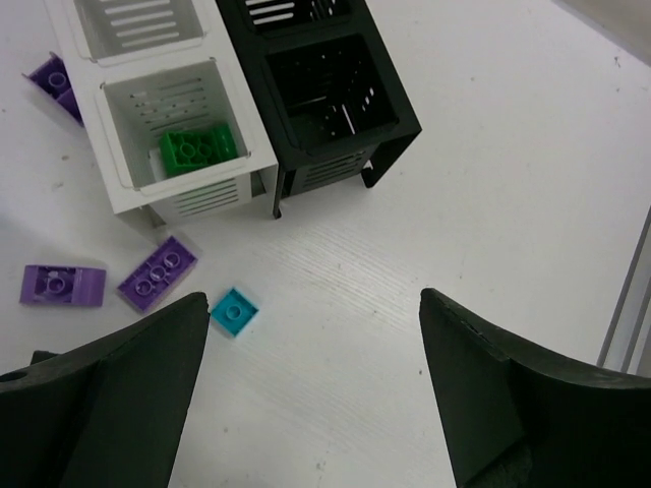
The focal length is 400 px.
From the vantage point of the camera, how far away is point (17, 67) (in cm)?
37.5

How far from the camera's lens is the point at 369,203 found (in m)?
0.413

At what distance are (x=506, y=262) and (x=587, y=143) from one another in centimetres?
19.2

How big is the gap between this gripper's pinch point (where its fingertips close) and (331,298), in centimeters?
24.1

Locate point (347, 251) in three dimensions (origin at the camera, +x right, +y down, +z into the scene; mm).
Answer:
(20, 5, 399)

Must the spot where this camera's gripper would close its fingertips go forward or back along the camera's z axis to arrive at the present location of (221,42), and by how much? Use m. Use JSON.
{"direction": "forward", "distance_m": 0.126}

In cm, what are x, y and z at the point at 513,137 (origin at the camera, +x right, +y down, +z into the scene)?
(21.4, -12.6, 46.0)

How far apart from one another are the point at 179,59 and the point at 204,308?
0.652 ft

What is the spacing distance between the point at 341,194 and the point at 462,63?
0.223 meters

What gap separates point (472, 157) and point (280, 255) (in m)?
0.240

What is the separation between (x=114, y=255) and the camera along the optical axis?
1.182 feet

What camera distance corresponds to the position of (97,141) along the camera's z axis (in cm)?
25.0

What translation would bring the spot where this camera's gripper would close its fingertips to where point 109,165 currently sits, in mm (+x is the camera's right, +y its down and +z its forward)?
(-131, -70, 99)

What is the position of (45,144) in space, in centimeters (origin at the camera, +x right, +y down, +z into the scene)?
(-26.1, -9.4, 36.8)

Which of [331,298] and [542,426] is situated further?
[331,298]

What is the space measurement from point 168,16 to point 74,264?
0.755 feet

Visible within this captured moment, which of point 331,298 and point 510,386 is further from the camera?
point 331,298

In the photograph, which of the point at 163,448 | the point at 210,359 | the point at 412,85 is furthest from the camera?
the point at 412,85

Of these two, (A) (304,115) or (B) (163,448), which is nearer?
(B) (163,448)

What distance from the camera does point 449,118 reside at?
0.449 meters

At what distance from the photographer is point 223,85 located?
0.272 meters

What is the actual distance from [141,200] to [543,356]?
0.770 feet

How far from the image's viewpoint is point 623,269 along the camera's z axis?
1.489 ft

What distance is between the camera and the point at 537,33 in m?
0.496

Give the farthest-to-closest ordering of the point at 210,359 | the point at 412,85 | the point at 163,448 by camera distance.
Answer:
the point at 412,85 > the point at 210,359 > the point at 163,448

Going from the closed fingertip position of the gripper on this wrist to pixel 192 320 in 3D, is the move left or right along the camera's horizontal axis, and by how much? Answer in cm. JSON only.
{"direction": "left", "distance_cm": 3.9}

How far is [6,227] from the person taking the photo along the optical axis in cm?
34.9
